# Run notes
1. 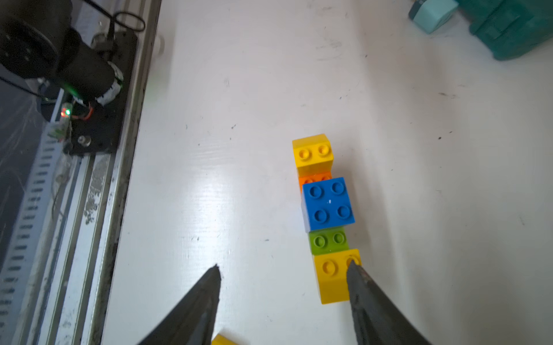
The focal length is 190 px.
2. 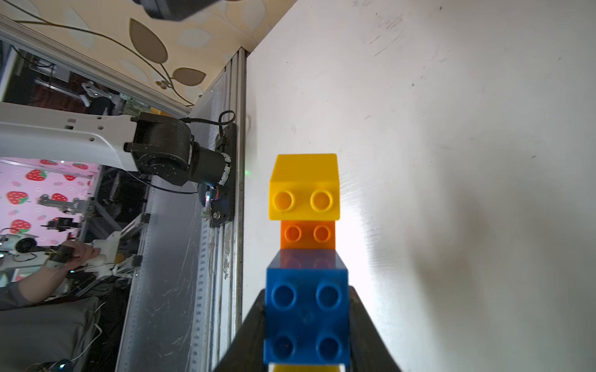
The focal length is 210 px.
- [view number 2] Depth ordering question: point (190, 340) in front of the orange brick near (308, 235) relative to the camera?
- No
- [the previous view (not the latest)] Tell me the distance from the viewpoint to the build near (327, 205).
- 155 mm
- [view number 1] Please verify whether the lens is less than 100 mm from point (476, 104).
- No
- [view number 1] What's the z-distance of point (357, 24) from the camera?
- 299 mm
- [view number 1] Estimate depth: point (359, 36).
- 293 mm
